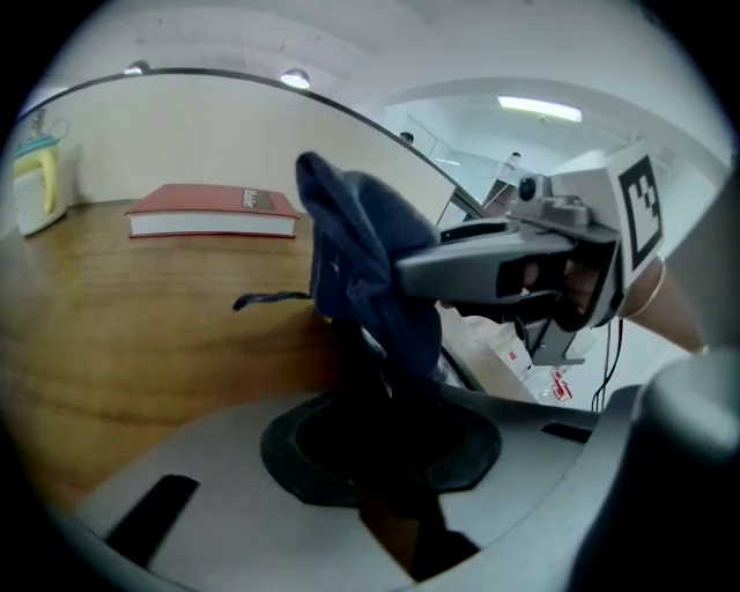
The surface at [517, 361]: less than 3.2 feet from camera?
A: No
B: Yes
A
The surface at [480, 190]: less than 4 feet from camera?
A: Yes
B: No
B
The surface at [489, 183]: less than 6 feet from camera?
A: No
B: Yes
A
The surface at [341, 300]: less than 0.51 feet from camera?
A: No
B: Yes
B
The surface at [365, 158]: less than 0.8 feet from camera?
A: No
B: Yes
A
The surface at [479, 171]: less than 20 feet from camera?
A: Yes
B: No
A
